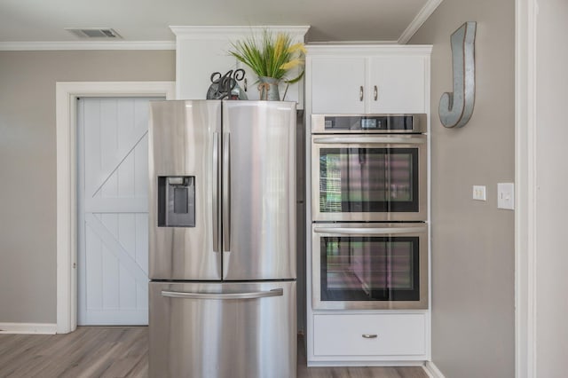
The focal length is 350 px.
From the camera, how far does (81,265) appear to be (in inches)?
124

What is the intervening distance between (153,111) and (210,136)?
378 mm

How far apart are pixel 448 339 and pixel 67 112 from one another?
134 inches

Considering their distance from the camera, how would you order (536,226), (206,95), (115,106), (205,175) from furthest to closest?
(115,106) → (206,95) → (205,175) → (536,226)

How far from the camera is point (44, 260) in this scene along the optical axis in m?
3.02

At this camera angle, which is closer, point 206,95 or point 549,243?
point 549,243

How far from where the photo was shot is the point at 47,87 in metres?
3.02

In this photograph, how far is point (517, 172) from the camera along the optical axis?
4.75 ft

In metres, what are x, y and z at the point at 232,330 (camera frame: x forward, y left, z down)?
(2.07, 0.30, 0.84)

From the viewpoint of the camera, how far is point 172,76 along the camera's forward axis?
2992 millimetres

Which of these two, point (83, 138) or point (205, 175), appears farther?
point (83, 138)

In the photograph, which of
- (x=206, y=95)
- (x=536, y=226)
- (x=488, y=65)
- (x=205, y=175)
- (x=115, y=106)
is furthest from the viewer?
(x=115, y=106)

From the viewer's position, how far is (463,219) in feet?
6.33

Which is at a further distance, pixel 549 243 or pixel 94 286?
pixel 94 286

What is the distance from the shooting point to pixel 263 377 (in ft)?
6.82

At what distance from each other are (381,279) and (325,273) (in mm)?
373

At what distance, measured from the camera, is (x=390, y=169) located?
2316 mm

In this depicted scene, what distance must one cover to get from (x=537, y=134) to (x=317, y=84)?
4.48 feet

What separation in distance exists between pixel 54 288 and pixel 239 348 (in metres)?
1.96

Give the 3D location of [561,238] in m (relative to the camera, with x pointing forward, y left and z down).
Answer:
(1.39, -1.11, 0.20)

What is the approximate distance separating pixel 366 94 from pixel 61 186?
2.63 meters

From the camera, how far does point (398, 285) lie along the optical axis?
233cm

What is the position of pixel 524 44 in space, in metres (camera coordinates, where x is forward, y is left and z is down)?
(1.40, -0.97, -0.58)
